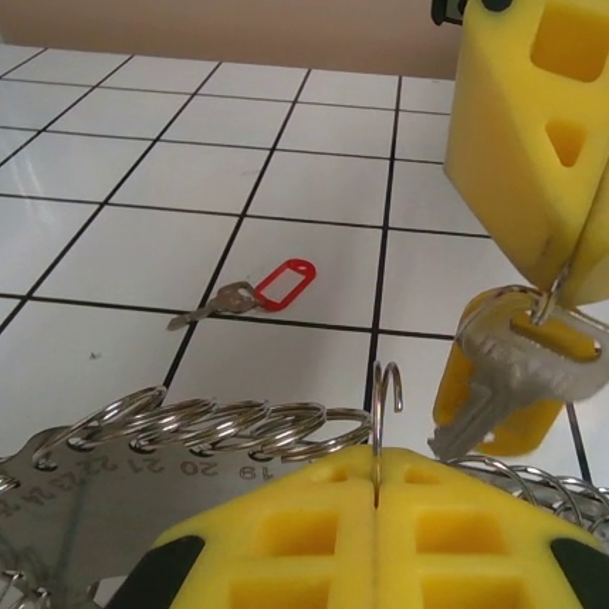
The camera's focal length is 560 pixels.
Q1. Is 17 cm more than the distance from the fingertips to the red-tagged key near (267, 288)? Answer yes or no.
A1. no

